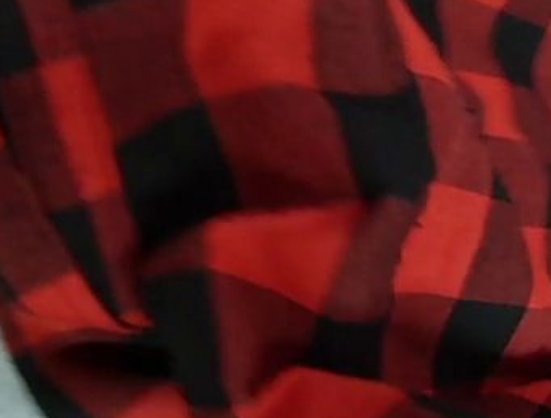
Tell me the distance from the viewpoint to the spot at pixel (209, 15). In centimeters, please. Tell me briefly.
Roughly 19.3 cm from the viewpoint.
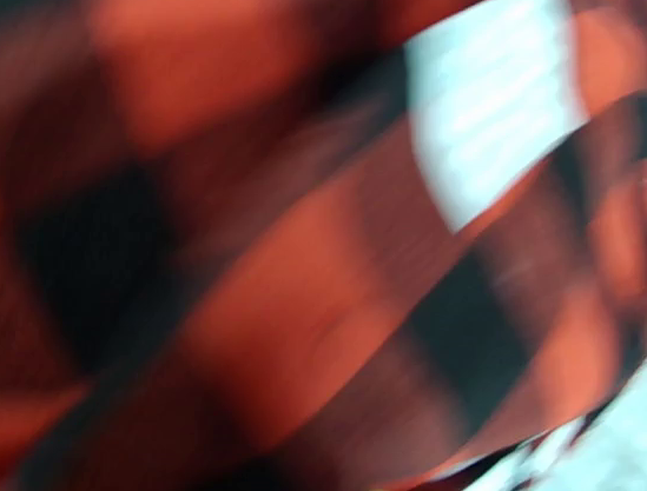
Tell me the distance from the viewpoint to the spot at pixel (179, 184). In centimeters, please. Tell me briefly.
Roughly 10.5 cm from the viewpoint.
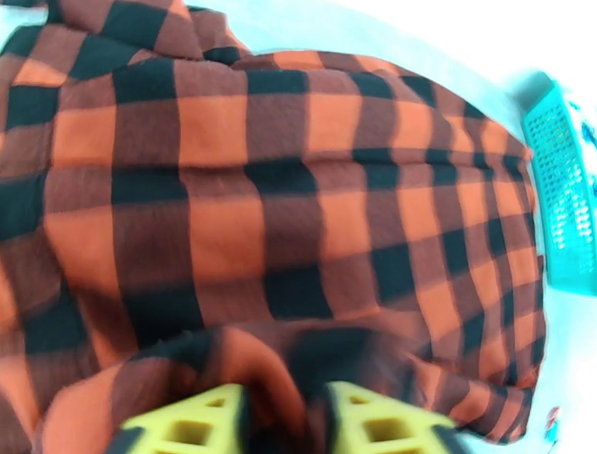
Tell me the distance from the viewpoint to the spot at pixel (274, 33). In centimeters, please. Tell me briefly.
Roughly 22.3 cm from the viewpoint.
